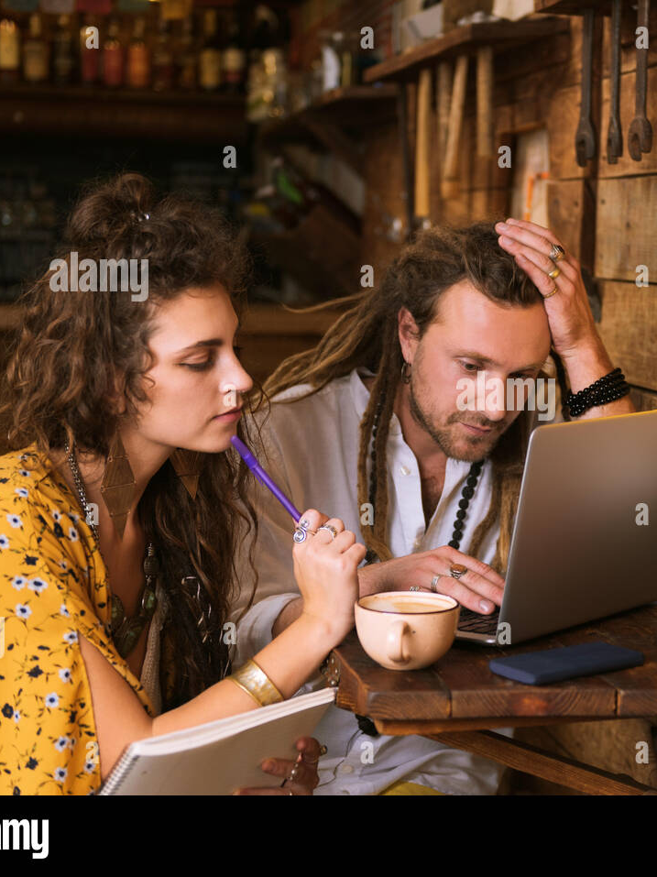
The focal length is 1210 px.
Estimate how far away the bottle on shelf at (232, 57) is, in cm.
484.8
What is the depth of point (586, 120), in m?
2.316
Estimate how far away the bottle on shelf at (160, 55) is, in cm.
485.9
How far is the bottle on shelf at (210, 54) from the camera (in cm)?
485.5
